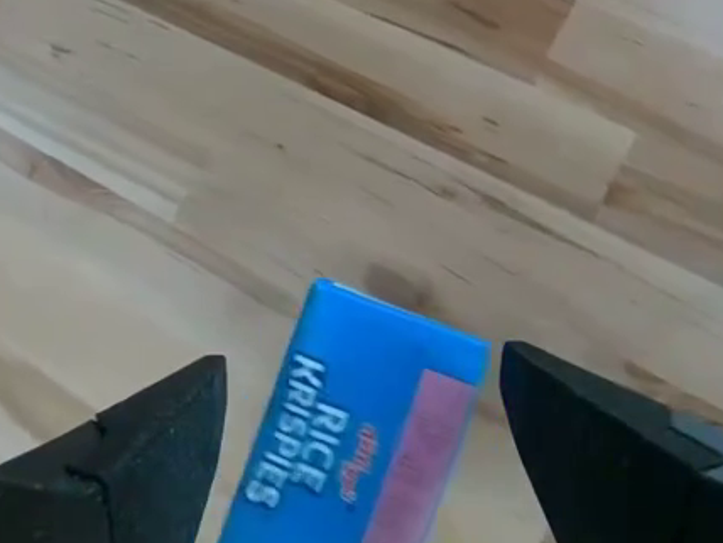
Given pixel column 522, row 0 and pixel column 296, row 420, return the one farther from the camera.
pixel column 522, row 0
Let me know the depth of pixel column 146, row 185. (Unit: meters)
0.259
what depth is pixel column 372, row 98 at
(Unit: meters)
0.253
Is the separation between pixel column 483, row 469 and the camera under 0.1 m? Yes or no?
No.
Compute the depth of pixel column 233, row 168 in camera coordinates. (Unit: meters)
0.256
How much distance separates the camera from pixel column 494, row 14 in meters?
0.252
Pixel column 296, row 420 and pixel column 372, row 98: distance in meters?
0.177
